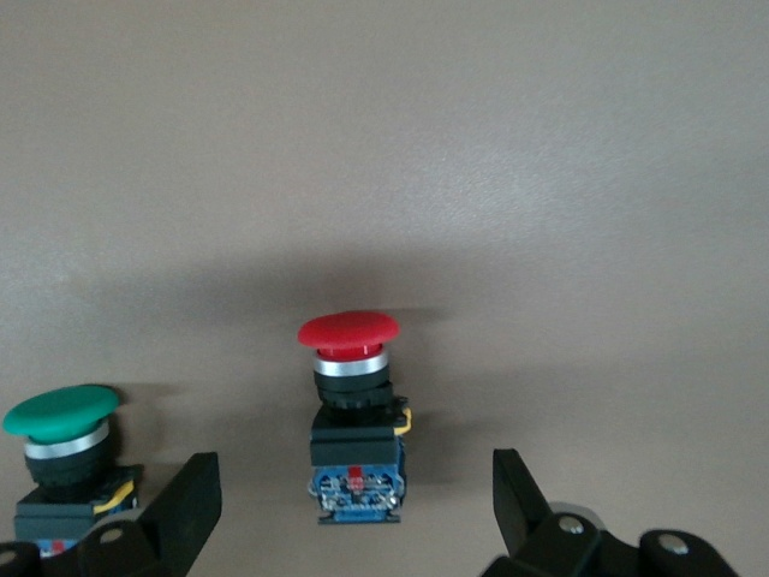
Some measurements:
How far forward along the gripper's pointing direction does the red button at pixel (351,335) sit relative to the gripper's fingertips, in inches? 0.8 in
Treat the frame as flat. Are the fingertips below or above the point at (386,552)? above
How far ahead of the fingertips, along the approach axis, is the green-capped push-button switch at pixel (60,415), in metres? 0.024 m
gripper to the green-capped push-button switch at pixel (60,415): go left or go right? left
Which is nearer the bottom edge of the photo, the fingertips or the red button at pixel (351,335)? the fingertips
